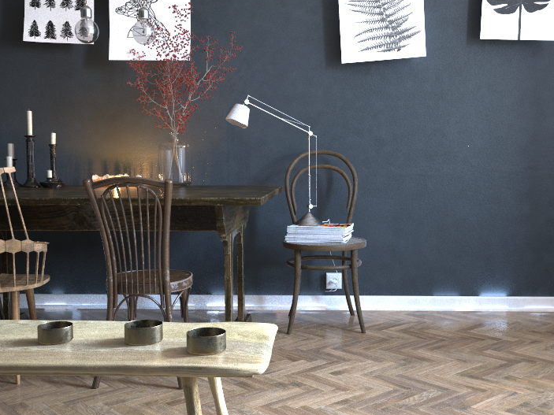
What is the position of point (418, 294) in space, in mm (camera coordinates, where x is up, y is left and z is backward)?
(-501, -815, -4004)

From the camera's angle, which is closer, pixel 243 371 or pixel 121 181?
pixel 243 371

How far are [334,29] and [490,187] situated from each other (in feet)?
4.13

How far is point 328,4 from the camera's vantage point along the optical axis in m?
3.93

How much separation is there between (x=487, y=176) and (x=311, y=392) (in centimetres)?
188

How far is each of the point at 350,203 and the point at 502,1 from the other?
1.38 metres

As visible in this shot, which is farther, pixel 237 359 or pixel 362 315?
pixel 362 315

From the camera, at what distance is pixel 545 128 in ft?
12.7

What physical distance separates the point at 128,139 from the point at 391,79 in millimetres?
1546

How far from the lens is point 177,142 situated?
3.76m

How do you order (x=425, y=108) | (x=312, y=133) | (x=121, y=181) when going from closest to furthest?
(x=121, y=181)
(x=312, y=133)
(x=425, y=108)

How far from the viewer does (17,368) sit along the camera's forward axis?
1.21m

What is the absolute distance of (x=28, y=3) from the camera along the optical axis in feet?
13.1

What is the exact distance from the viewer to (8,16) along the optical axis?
4.10m

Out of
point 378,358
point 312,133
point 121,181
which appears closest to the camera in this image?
point 121,181

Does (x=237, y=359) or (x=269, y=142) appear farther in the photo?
(x=269, y=142)

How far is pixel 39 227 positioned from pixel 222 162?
122 cm

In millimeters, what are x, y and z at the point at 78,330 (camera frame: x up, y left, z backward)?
(-246, 397, -1424)

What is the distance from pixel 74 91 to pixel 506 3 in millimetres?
2479

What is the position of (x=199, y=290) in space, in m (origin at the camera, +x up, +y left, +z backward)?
(-0.48, 0.45, -4.12)

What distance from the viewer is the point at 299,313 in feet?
13.0

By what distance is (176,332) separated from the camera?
1394 mm

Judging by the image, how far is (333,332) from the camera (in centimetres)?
351
